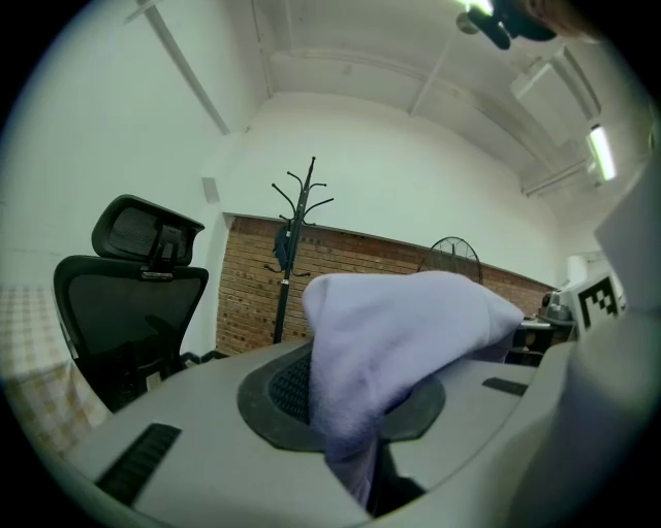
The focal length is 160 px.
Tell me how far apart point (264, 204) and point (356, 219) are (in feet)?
2.472

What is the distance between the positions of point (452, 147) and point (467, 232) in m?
1.040

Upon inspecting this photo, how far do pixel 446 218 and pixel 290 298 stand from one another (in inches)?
61.79

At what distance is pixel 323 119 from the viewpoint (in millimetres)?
1246

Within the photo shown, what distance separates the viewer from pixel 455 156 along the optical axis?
4.174ft

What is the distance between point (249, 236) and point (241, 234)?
0.299 ft

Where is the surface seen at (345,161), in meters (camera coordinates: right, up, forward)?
(0.116, 0.882, 1.217)

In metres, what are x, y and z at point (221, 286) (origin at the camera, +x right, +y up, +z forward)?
(-1.024, -0.223, 1.258)

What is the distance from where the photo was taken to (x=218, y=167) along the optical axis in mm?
1055

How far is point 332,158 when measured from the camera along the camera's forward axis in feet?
3.986

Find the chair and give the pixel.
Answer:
(128, 308)

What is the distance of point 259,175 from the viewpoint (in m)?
1.185

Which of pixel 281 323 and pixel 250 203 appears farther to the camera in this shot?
pixel 250 203

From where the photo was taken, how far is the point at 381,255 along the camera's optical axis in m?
1.316

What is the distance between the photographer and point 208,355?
110.9 centimetres

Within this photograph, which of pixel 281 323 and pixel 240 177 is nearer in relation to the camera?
pixel 281 323

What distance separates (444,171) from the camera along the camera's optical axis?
124.6cm
